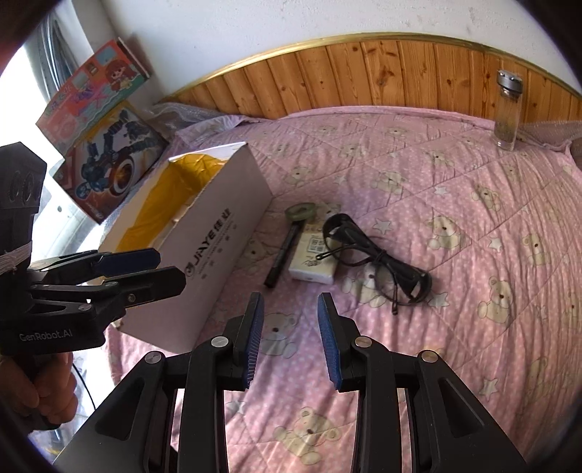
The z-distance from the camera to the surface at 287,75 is 52 cm.
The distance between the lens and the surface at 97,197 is 61 cm.
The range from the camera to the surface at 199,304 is 27 cm.
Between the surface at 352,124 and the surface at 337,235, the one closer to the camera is the surface at 337,235.
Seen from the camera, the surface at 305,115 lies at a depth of 60 cm.
